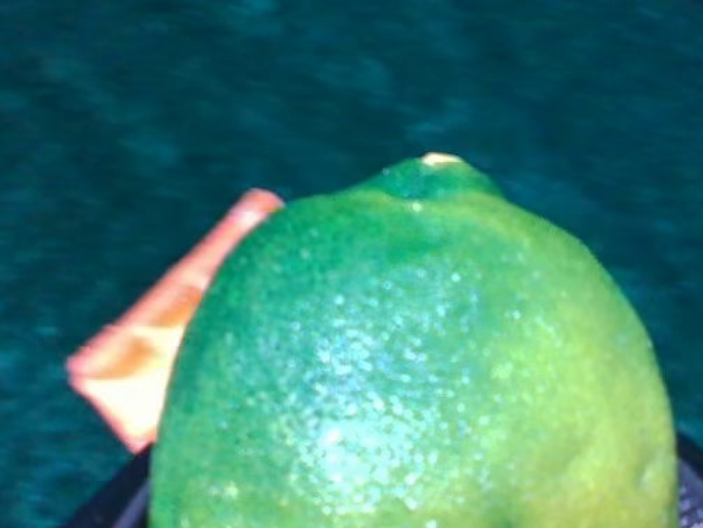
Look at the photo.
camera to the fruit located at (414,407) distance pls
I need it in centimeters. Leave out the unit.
8.0
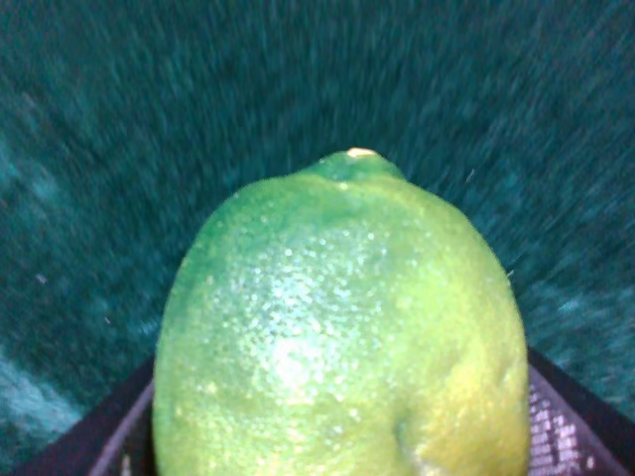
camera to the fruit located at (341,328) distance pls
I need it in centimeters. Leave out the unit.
8.0
